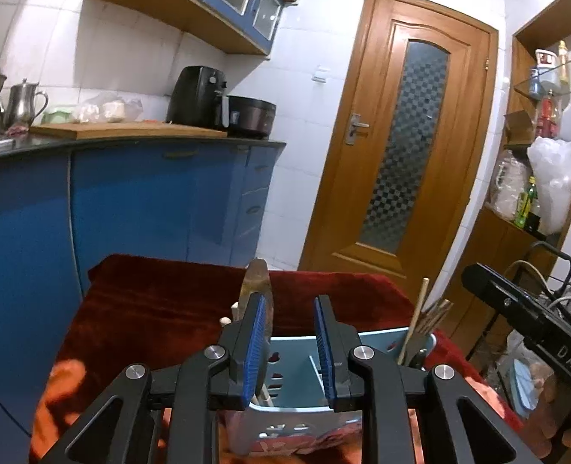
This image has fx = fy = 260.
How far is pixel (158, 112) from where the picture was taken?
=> Approximately 111.5 cm.
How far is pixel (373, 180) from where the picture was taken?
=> Approximately 140.2 cm.
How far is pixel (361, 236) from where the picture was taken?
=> Approximately 151.8 cm.
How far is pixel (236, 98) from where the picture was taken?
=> Approximately 121.5 cm.
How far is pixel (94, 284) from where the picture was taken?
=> Approximately 31.7 cm.
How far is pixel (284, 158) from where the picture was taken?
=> Approximately 151.7 cm.
